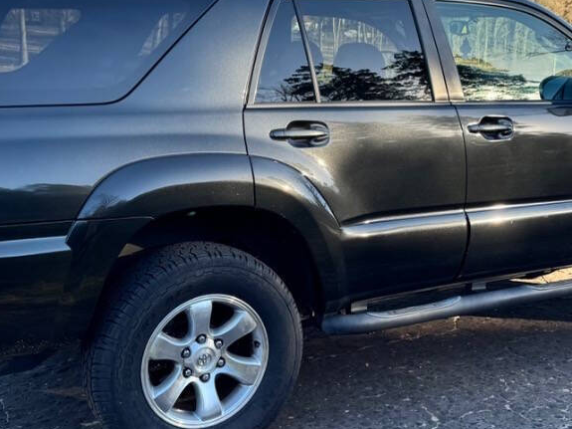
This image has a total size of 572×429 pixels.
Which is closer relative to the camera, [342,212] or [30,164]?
[30,164]

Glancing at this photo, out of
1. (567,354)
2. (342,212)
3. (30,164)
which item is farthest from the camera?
(567,354)

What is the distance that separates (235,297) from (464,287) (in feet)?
4.18

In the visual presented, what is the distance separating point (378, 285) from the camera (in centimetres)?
370

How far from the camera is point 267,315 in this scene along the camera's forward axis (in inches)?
134

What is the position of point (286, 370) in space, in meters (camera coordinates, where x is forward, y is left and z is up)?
(3.47, -0.01, -0.64)

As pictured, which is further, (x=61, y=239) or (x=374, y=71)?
(x=374, y=71)

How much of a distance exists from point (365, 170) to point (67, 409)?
176 centimetres

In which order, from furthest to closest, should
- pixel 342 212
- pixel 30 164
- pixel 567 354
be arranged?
pixel 567 354 > pixel 342 212 > pixel 30 164

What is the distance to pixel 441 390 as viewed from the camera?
12.9 ft

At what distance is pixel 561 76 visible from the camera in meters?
4.21

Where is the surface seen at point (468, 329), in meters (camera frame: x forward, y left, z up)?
(4.78, -1.06, -0.67)

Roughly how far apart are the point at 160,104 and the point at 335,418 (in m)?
1.61

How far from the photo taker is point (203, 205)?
3228mm

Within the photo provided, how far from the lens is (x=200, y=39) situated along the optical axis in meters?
3.32

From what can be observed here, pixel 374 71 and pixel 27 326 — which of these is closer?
pixel 27 326

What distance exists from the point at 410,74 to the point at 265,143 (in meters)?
0.86

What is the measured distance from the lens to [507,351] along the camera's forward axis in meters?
4.40

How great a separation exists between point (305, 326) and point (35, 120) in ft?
5.44

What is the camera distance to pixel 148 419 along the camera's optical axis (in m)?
3.24

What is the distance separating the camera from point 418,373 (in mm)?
4157

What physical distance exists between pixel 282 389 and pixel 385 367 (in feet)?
3.15

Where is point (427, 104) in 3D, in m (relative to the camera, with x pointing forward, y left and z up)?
(3.73, -0.66, 0.51)
